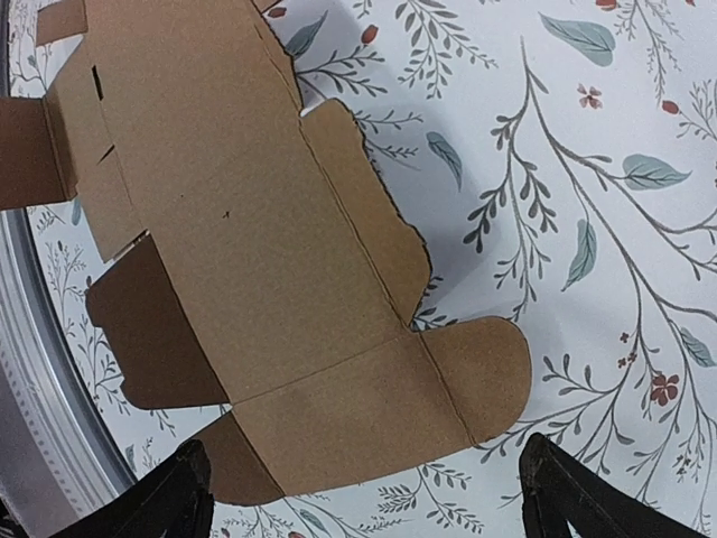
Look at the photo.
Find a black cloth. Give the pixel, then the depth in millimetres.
Black cloth not visible.
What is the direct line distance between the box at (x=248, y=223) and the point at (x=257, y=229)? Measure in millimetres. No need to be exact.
5 mm.
